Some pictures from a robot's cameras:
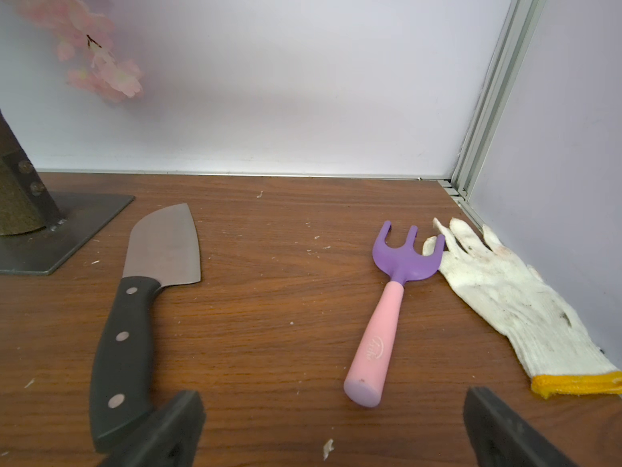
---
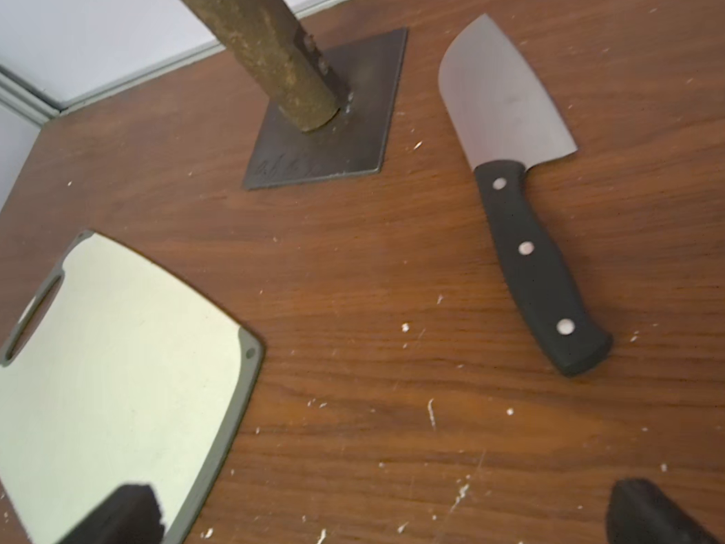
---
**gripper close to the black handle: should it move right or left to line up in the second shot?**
Right

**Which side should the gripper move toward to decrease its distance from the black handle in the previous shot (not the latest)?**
Left

